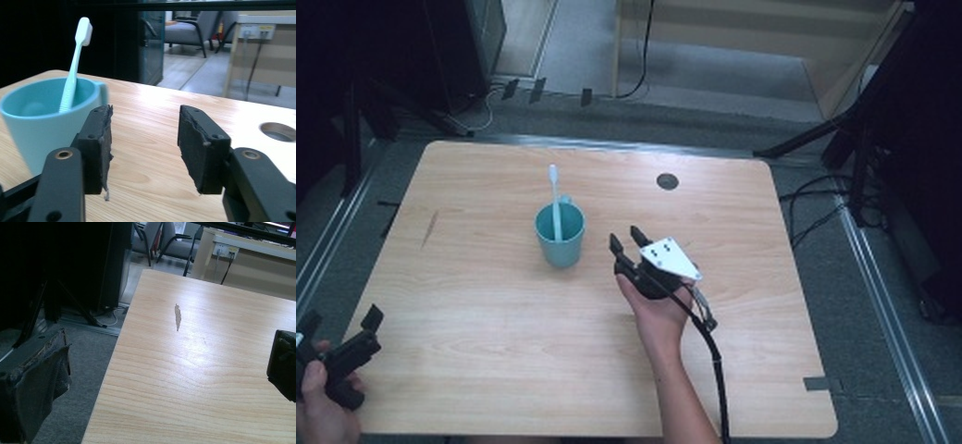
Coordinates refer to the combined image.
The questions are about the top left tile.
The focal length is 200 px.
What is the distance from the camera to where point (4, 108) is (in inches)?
6.35

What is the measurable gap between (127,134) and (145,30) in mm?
1296

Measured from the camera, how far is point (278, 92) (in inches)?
80.43

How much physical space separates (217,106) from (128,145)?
0.187m

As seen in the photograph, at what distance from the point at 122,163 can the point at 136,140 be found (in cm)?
4.8

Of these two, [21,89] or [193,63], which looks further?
[193,63]

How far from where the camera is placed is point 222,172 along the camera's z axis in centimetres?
7.7

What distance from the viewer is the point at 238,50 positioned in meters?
1.305

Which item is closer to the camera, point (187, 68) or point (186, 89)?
point (186, 89)

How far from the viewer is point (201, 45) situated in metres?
3.128

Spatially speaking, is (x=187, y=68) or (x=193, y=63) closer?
(x=187, y=68)

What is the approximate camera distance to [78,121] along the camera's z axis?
157 millimetres

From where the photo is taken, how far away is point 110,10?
115.6 centimetres

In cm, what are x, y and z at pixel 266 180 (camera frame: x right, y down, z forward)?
(3.3, 2.0, 5.9)

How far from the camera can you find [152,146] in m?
0.268

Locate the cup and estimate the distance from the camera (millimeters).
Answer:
(44,120), 141 millimeters

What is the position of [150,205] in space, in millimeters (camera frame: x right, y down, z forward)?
(2, 89, 192)

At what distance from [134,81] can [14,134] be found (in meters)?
1.377
